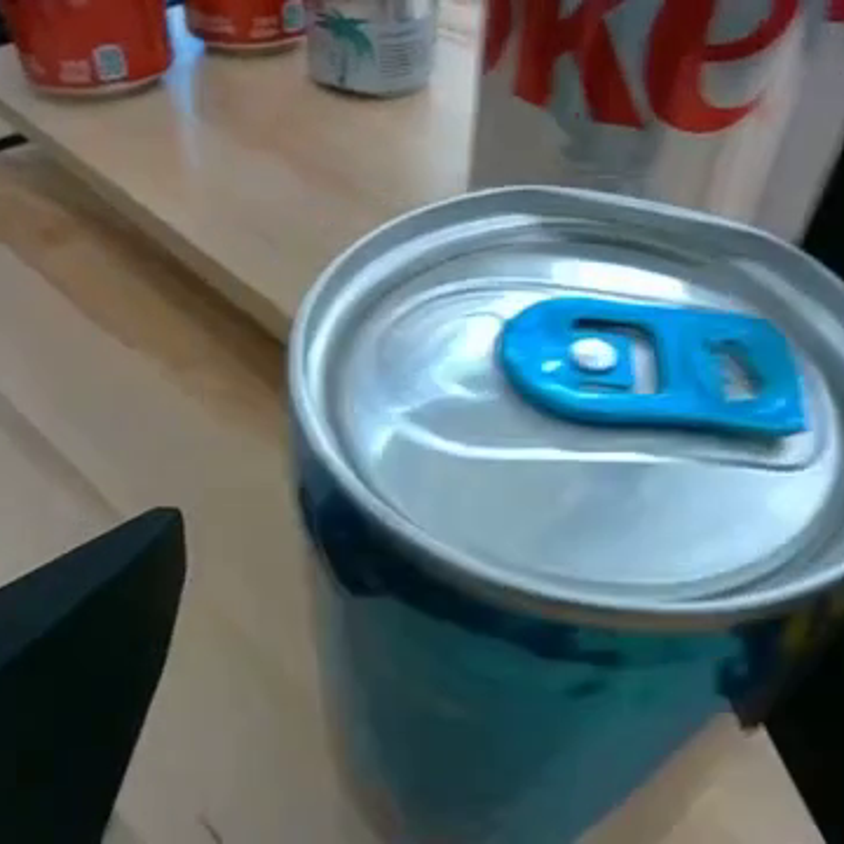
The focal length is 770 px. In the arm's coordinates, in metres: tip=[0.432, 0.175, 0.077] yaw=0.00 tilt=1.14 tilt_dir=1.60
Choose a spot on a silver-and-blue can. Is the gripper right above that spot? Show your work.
Silver-and-blue can: pixel (643, 411)
Spot straight below the gripper: (461, 553)
Gap right in the picture ≈ 0.015 m
Gap up in the picture ≈ -0.014 m, after correcting for the viewing angle (in raw pixels, the point is above the landing spot)
Picture right, in the arm's axes = (cos(yaw), sin(yaw)) = (cos(0.00), sin(0.00)) = (1.000, 0.000)
Picture up, in the arm's axes = (-sin(yaw), cos(yaw)) = (0.000, 1.000)
Move = gap right × picture right + gap up × picture up = 0.015 × (1.000, 0.000) + (-0.014) × (0.000, 1.000) = (0.015, -0.014) m
Goal = tip + move = (0.432, 0.175) + (0.015, -0.014) = (0.447, 0.161) m
Length of the move = √(0.015² + (-0.014)²) = 0.021 m
Lined up (within 0.02 m)? 0.021 ≥ 0.02, so no
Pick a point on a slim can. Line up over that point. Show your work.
Slim can: pixel (92, 43)
Spot straight below the gripper: (461, 553)
Gap right in the picture ≈ -0.130 m
Gap up in the picture ≈ 0.253 m
Picture right, in the arm's axes = (cos(yaw), sin(yaw)) = (cos(0.00), sin(0.00)) = (1.000, 0.000)
Picture up, in the arm's axes = (-sin(yaw), cos(yaw)) = (0.000, 1.000)
Move = gap right × picture right + gap up × picture up = -0.130 × (1.000, 0.000) + 0.253 × (0.000, 1.000) = (-0.130, 0.253) m
Goal = tip + move = (0.432, 0.175) + (-0.130, 0.253) = (0.302, 0.428) m
Length of the move = √((-0.130)² + 0.253²) = 0.284 m
Already lined up (within 0.02 m)? 0.284 ≥ 0.02, so no
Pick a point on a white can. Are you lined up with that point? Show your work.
White can: pixel (373, 36)
Spot straight below the gripper: (461, 553)
Gap right in the picture ≈ -0.019 m
Gap up in the picture ≈ 0.260 m
Picture right, in the arm's axes = (cos(yaw), sin(yaw)) = (cos(0.00), sin(0.00)) = (1.000, 0.000)
Picture up, in the arm's axes = (-sin(yaw), cos(yaw)) = (0.000, 1.000)
Move = gap right × picture right + gap up × picture up = -0.019 × (1.000, 0.000) + 0.260 × (0.000, 1.000) = (-0.019, 0.260) m
Goal = tip + move = (0.432, 0.175) + (-0.019, 0.260) = (0.413, 0.435) m
Length of the move = √((-0.019)² + 0.260²) = 0.261 m
Lined up (within 0.02 m)? 0.261 ≥ 0.02, so no
